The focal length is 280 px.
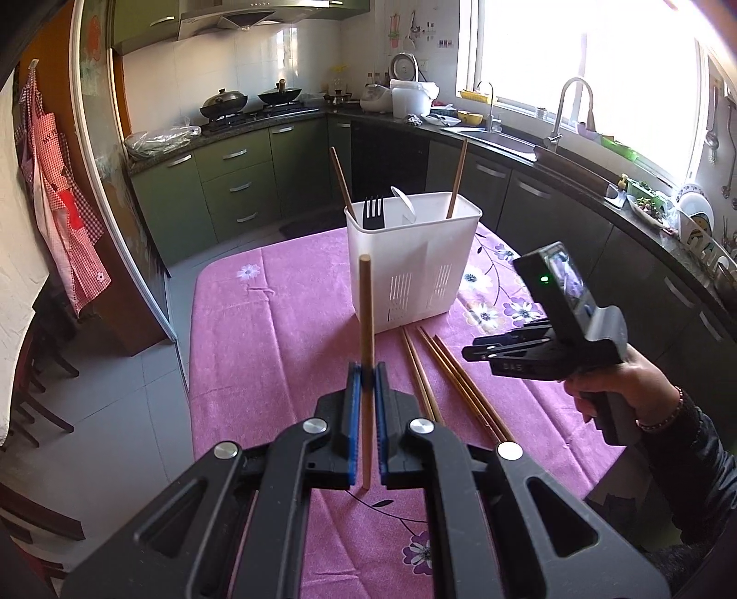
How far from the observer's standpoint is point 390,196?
1.470 meters

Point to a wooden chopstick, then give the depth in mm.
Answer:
(366,314), 132 mm

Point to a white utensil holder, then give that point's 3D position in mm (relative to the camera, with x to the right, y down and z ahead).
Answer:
(412, 263), at (51, -41, 298)

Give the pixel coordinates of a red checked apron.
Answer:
[60,203]

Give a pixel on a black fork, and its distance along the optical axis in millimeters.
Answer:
(373, 213), 306 millimeters

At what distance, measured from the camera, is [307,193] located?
1.880 m

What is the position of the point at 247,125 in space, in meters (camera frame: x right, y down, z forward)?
(-0.698, -1.046, 1.329)

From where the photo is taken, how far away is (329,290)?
0.429m

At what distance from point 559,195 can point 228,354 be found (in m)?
0.978

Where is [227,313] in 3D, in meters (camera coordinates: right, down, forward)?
(-0.208, 0.017, 0.394)

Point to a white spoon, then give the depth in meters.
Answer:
(405, 200), 0.291 meters

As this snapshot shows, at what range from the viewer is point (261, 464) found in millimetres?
68

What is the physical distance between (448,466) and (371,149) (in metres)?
1.595

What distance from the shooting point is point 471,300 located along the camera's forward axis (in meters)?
0.413

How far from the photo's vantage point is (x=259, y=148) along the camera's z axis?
1454mm

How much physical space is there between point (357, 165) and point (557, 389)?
5.246 ft

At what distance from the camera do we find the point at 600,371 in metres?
0.164

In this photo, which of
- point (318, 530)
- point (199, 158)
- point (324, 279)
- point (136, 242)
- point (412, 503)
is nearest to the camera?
point (318, 530)

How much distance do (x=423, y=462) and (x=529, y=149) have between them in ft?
4.732

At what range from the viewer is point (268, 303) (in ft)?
1.341

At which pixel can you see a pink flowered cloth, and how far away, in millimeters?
[258, 350], 349 millimeters

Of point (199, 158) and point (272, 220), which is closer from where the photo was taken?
point (199, 158)

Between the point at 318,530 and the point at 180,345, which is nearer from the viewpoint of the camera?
the point at 318,530
